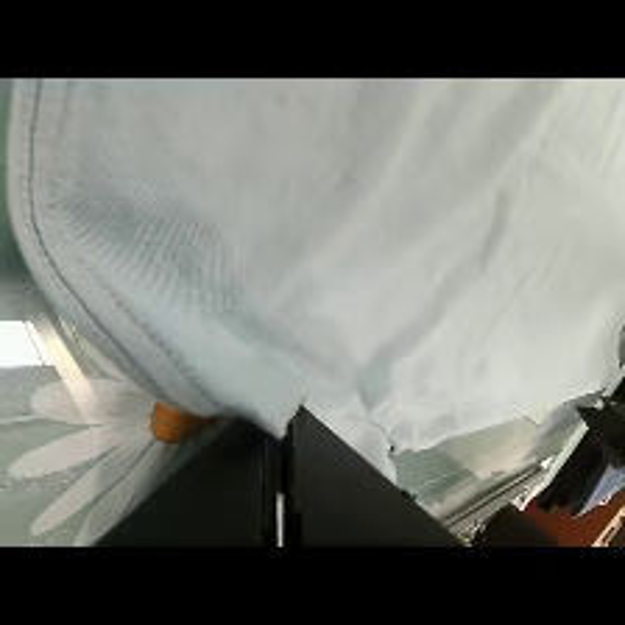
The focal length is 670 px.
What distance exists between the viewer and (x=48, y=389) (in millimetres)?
164

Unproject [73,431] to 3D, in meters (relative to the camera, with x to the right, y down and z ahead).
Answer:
(-0.058, 0.029, 0.179)

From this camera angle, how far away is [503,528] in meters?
0.698

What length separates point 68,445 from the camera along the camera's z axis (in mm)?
180

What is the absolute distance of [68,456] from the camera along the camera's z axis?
0.601 feet

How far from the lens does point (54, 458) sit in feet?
0.590

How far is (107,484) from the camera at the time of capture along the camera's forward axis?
0.662 feet

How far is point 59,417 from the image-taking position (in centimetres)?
17.2

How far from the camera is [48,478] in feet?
0.600

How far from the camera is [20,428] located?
0.165 m
